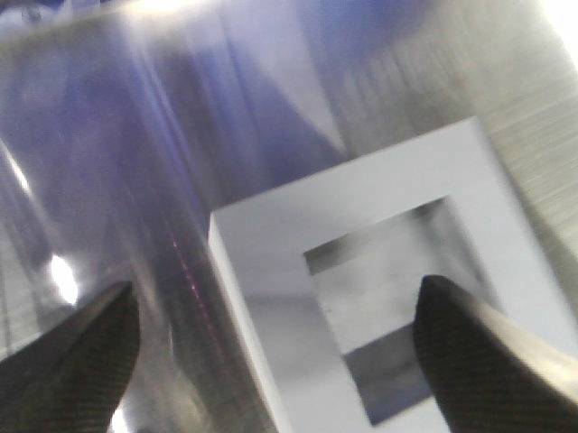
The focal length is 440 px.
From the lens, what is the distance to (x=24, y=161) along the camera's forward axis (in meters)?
0.206

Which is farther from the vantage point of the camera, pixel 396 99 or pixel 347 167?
pixel 396 99

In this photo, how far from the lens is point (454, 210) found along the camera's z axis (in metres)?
0.156

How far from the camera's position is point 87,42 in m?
0.221

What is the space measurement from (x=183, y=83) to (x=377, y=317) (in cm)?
14.5

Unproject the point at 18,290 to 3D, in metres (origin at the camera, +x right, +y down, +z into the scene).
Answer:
(-0.113, 0.041, 0.196)

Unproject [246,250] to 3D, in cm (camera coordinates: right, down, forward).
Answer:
(-1.0, 1.7, 14.0)

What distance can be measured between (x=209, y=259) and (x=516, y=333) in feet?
0.479

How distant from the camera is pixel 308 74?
24.3cm

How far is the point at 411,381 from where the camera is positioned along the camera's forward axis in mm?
150

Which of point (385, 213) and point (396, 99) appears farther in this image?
point (396, 99)

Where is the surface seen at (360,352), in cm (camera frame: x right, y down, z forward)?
(2.8, 5.3, 15.3)

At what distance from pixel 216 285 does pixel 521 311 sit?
12.5 cm

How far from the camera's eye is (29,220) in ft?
0.662

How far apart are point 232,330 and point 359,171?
3.89 inches

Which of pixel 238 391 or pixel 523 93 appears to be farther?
pixel 523 93

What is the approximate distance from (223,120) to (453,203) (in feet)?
0.389

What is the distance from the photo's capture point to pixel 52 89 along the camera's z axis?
0.705ft

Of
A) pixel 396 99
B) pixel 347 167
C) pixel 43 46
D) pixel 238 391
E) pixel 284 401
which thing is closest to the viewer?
pixel 284 401

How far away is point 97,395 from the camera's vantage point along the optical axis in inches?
3.53

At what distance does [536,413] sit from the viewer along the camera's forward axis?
68 millimetres

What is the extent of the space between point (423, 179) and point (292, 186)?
46 mm

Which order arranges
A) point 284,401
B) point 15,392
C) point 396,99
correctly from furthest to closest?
point 396,99
point 284,401
point 15,392
